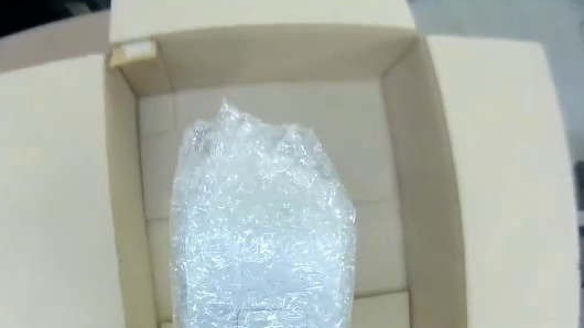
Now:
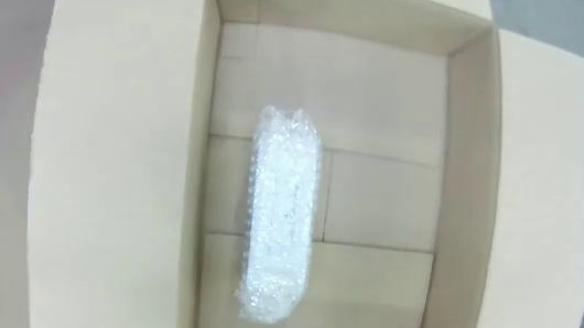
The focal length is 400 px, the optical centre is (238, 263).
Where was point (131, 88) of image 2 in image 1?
[46, 194]
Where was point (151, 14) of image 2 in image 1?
[52, 110]
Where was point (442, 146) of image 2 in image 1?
[393, 176]
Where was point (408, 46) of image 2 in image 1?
[335, 78]
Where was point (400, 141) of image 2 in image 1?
[347, 181]
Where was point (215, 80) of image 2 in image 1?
[141, 161]
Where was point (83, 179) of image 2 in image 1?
[17, 299]
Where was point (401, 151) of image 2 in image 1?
[351, 192]
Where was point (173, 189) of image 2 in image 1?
[109, 294]
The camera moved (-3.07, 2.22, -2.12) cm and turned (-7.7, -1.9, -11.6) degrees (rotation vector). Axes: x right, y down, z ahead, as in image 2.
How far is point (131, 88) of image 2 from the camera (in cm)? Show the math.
Match in image 1: (46, 194)
Lens distortion: too large to triangulate
Estimated depth ≈ 26.6 cm
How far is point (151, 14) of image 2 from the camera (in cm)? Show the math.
Match in image 1: (52, 110)
Lens distortion: too large to triangulate
Estimated depth ≈ 25.6 cm
